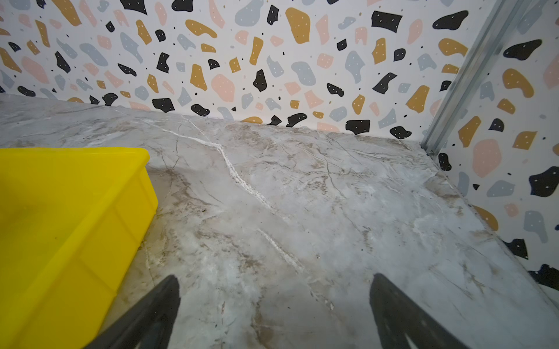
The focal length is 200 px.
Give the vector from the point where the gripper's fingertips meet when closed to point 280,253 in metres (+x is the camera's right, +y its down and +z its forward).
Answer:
(0.007, 0.034, 0.123)

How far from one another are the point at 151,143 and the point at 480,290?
504 millimetres

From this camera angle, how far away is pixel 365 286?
0.195 metres

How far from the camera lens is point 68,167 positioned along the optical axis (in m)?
0.220

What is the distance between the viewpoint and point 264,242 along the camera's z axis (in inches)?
8.91

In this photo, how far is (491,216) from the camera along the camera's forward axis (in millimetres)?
323

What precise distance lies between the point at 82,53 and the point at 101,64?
1.72 inches

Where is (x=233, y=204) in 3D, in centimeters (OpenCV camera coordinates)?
(-5.6, 4.2, 26.7)

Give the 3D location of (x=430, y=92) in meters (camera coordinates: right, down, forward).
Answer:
(0.329, -0.157, 0.416)

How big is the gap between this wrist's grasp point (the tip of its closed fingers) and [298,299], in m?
0.110

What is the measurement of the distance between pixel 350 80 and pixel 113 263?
0.472 metres

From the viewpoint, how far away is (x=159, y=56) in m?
0.450

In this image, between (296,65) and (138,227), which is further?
(296,65)

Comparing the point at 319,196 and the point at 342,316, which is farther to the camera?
the point at 319,196

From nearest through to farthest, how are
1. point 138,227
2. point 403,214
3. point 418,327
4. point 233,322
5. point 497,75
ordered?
point 418,327
point 233,322
point 138,227
point 403,214
point 497,75

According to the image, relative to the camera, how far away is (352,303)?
18.3 cm

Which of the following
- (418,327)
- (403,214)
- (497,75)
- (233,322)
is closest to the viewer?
(418,327)

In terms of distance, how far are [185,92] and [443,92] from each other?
1.907 feet

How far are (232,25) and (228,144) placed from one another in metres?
0.230

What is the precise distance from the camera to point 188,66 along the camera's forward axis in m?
0.454

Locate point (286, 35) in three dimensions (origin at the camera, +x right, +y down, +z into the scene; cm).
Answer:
(2.2, -25.6, 39.7)

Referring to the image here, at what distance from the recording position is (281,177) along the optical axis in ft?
1.036

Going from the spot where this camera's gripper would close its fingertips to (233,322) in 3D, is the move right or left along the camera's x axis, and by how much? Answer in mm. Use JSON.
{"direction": "left", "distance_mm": 35}

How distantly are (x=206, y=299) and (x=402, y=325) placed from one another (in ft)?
0.533

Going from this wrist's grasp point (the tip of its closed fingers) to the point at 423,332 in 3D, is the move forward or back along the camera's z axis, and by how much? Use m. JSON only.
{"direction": "back", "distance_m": 0.032}

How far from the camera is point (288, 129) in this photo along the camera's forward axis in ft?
1.467
